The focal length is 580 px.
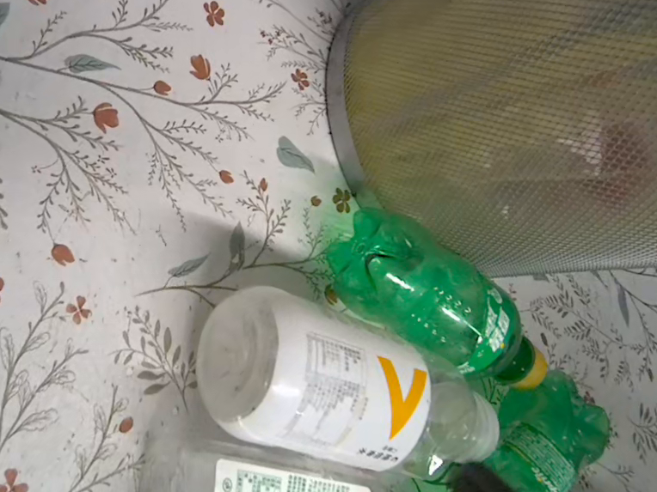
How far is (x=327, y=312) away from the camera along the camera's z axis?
0.295m

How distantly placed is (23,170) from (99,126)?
0.160 feet

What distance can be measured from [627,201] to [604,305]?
0.975 feet

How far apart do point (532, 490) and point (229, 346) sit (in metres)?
0.197

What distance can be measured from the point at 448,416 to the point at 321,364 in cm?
10.0

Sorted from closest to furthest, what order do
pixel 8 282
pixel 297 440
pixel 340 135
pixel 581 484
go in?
pixel 8 282 → pixel 297 440 → pixel 340 135 → pixel 581 484

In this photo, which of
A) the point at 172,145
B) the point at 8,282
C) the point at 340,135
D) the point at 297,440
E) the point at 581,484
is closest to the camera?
the point at 8,282

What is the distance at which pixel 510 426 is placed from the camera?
1.343ft

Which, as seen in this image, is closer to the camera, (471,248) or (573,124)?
(573,124)

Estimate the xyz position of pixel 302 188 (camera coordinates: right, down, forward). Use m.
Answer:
(-0.019, -0.035, 0.379)

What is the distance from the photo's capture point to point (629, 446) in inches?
22.92

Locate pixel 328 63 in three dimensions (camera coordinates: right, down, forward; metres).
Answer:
(-0.001, -0.120, 0.413)

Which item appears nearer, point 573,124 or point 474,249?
point 573,124

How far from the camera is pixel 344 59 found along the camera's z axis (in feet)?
1.309

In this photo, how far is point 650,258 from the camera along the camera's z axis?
35.8 cm

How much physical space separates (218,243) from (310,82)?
0.137 m

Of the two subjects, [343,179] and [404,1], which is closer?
[404,1]

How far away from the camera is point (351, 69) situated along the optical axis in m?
0.389

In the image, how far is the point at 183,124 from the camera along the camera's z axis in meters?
0.322

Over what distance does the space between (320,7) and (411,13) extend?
0.274 ft

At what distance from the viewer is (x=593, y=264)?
1.227 ft

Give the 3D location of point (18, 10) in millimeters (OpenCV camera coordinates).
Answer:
(-157, -113, 259)

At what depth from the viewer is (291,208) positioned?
0.371 m
